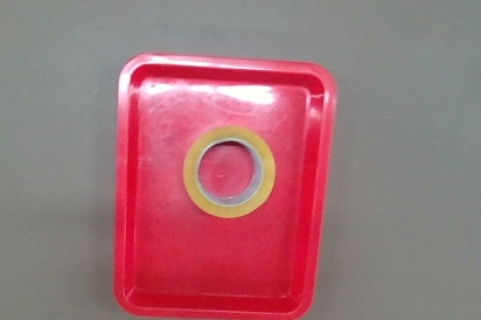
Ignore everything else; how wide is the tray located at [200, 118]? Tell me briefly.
Close to 0.262 m.
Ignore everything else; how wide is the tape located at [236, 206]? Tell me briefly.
Close to 0.113 m.
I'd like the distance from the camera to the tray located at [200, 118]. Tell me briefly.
Its depth is about 0.580 m.
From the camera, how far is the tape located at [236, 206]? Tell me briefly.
I'd say 0.564 m.
